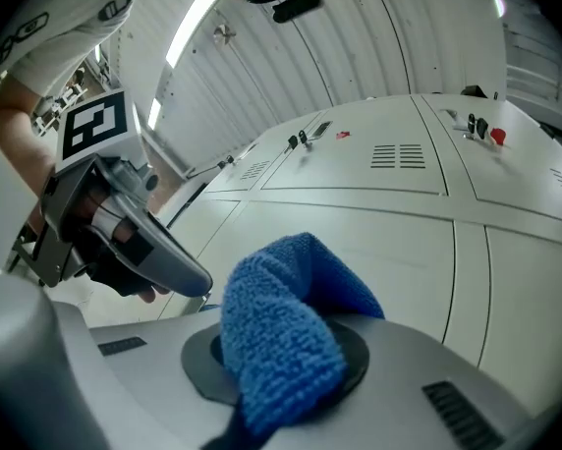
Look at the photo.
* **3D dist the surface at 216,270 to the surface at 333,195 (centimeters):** 17.3
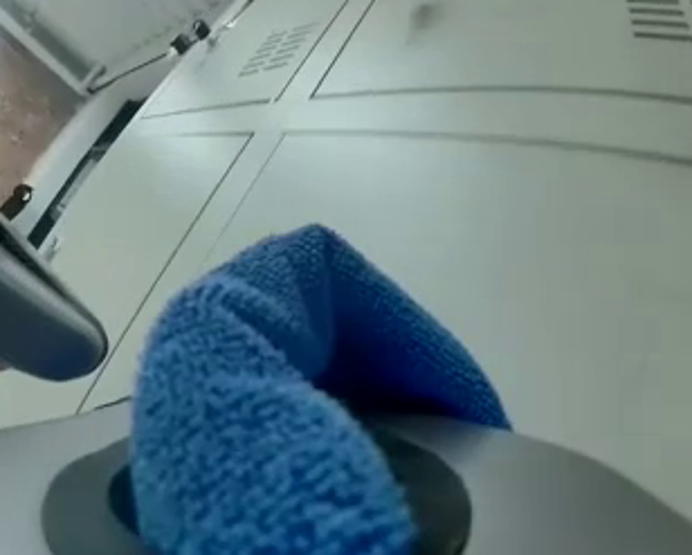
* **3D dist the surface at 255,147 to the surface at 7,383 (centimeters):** 30.4
